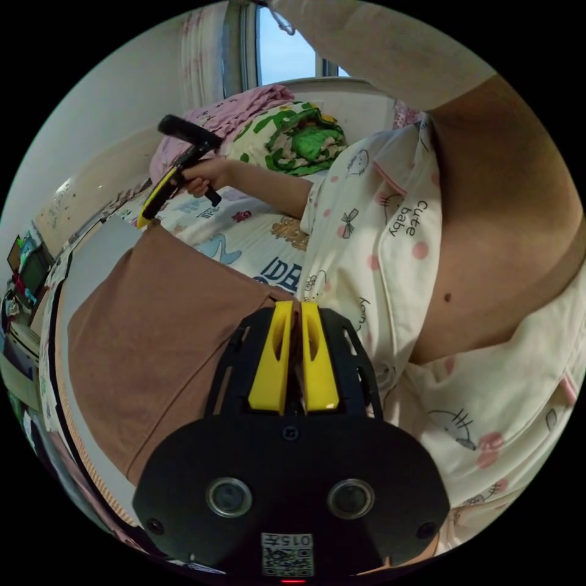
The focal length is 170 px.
**Question:** Of the spot at pixel (264,159) and the spot at pixel (298,209), which lies nearer to the camera?
**Answer:** the spot at pixel (298,209)

**Question:** In three-dimensional space, how far apart are the spot at pixel (249,156) and the spot at pixel (252,152) (inches)?
**Answer:** approximately 1 inch

**Question:** Camera-to-spot at pixel (286,153) range (inches)?
**Answer:** approximately 29 inches

